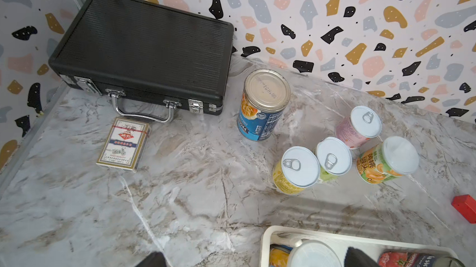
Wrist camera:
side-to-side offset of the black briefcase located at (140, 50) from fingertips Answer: Just about 220 millimeters left.
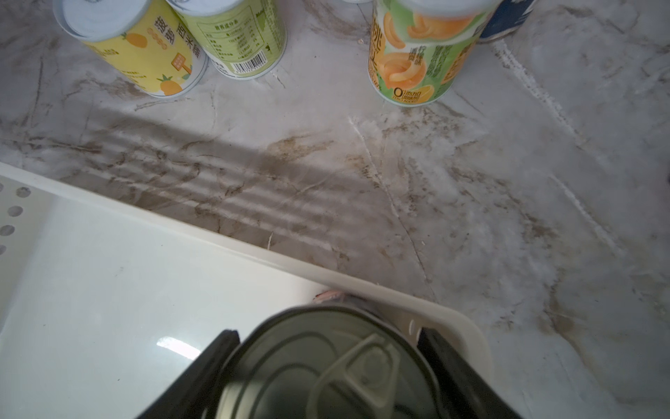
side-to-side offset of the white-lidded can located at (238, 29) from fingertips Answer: Just about 67 millimeters left.
